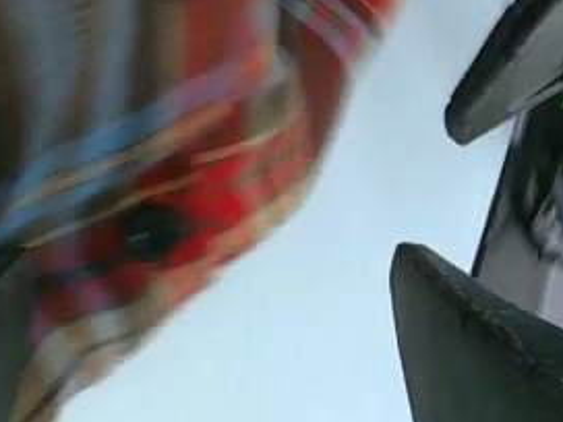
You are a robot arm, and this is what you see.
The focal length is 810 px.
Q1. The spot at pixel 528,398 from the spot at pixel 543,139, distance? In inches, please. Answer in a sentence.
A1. Measured in 3D, the distance from the spot at pixel 528,398 to the spot at pixel 543,139 is 18.2 inches.

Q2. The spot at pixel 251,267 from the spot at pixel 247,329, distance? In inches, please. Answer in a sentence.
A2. Measured in 3D, the distance from the spot at pixel 251,267 to the spot at pixel 247,329 is 0.7 inches.

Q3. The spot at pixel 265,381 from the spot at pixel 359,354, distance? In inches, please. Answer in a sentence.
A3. Measured in 3D, the distance from the spot at pixel 265,381 to the spot at pixel 359,354 is 2.7 inches.

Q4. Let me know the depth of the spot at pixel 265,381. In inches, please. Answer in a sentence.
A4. Looking through the camera, the spot at pixel 265,381 is about 9.5 inches away.

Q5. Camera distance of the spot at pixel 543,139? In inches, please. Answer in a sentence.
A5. The distance from the camera to the spot at pixel 543,139 comes out to 20.6 inches.

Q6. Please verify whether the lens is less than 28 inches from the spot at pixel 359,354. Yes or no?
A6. Yes.

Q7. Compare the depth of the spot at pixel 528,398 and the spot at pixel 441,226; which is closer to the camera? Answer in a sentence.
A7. Looking at the spot at pixel 528,398 and the spot at pixel 441,226, what sits nearer the lens is the spot at pixel 528,398.

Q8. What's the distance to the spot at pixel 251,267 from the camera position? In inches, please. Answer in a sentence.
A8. The camera sees the spot at pixel 251,267 at a depth of 9.1 inches.

